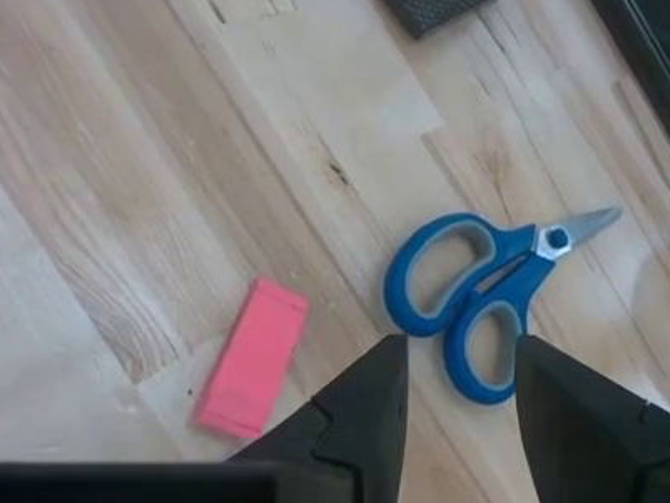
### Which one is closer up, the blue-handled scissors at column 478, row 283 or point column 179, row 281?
point column 179, row 281

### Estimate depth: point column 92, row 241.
0.16 m

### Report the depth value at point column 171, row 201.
0.18 m

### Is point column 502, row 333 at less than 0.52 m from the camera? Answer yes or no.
yes

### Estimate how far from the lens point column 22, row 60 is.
0.17 m

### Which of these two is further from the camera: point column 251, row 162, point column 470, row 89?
point column 470, row 89

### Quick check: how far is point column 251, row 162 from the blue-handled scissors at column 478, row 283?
0.10 m

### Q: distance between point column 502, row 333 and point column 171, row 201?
0.14 m

